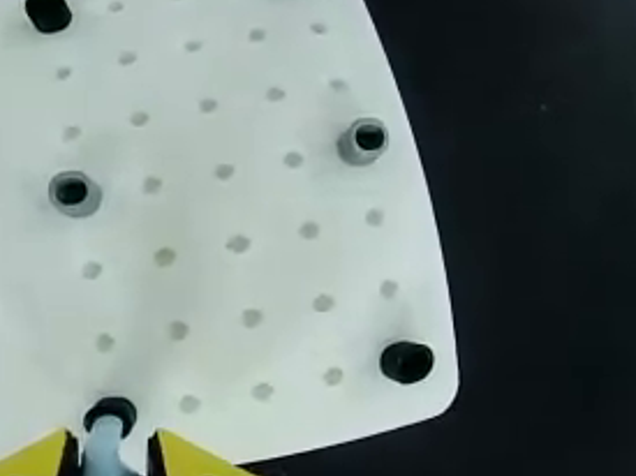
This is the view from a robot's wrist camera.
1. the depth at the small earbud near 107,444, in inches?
around 3.5 inches
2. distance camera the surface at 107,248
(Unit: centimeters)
around 12.0 centimeters
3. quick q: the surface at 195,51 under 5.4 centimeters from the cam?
no
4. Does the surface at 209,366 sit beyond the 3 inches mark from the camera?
yes
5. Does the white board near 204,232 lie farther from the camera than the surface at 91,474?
yes
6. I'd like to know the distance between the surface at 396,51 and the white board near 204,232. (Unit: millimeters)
around 88 millimeters
